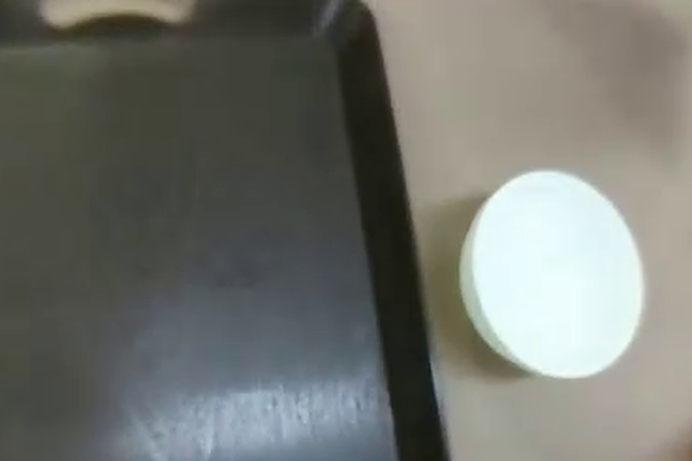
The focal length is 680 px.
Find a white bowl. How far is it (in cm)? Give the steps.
Position in the image: (551, 275)
Edges: (552, 170), (552, 377)
Apparent size = 377 - 170 = 207 px
Real size ≈ 9.9 cm
Depth = focal length × real size / apparent size = 680 × 9.9 / 207 = 32.5 cm
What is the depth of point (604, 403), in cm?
37.9
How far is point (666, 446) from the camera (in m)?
0.386
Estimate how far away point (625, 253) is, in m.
0.324
